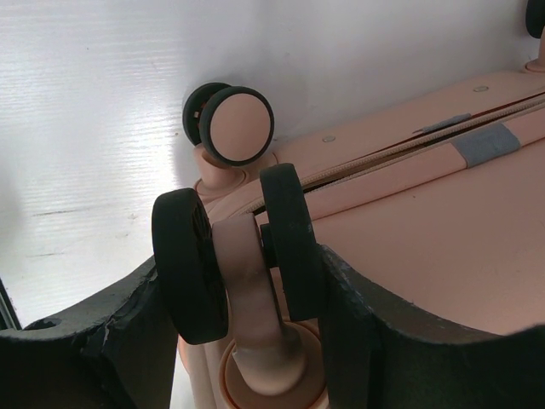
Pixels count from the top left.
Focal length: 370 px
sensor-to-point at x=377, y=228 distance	8.1 inches
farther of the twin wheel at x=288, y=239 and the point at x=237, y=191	the point at x=237, y=191
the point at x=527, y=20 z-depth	12.3 inches
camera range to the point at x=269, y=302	4.7 inches
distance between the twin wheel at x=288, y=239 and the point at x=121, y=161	9.2 inches
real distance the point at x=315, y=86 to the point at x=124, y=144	6.4 inches
